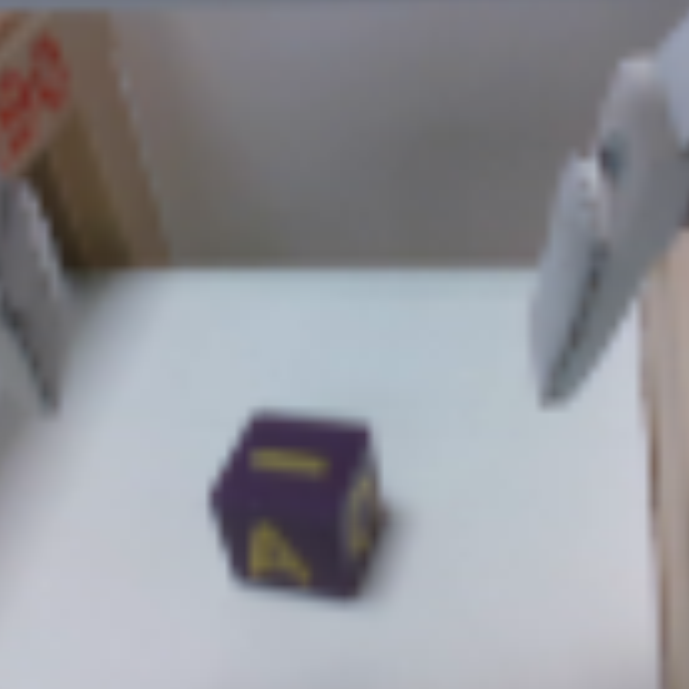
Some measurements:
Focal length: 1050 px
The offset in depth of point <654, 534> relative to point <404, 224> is -22.0 centimeters.
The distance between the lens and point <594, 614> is 26.8 centimeters.
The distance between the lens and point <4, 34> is 34.8 centimeters.
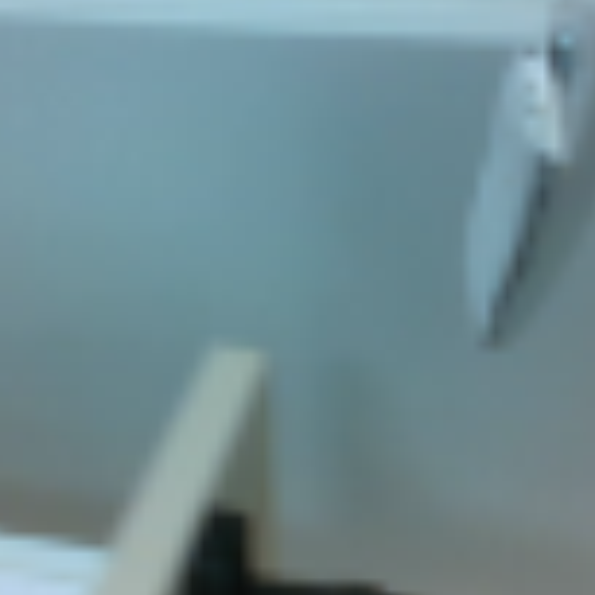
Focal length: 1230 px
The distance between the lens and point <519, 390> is 42.8 centimeters.
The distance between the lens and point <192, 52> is 39.4 centimeters.
